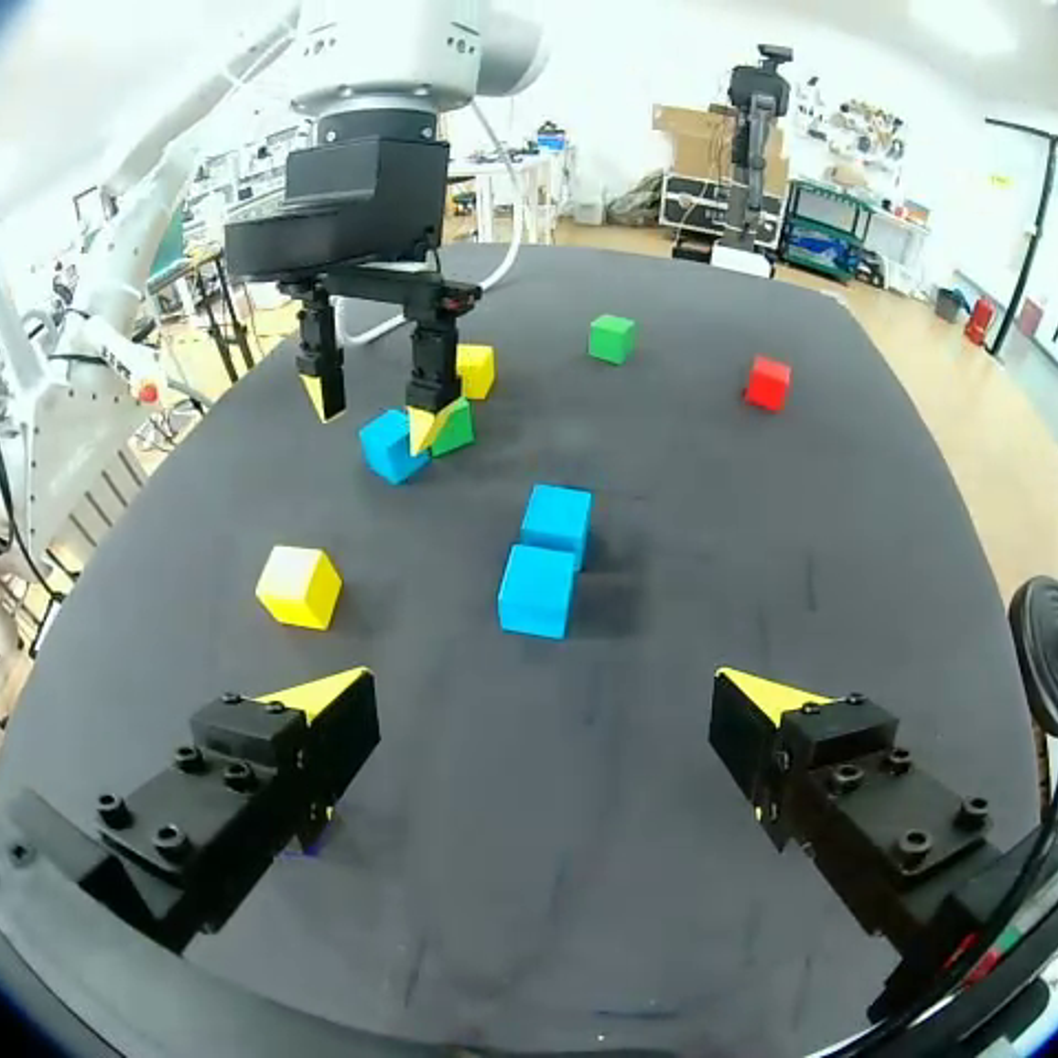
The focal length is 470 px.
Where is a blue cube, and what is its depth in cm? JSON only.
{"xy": [538, 578], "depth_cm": 20.1}
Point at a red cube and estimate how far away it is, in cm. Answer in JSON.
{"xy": [770, 380], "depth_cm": 32.9}
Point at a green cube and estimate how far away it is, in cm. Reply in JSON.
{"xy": [613, 331], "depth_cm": 36.0}
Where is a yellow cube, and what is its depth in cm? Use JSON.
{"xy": [298, 585], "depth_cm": 19.1}
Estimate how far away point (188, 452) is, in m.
0.30
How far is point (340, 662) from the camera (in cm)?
19.8
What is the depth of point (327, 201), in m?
0.15
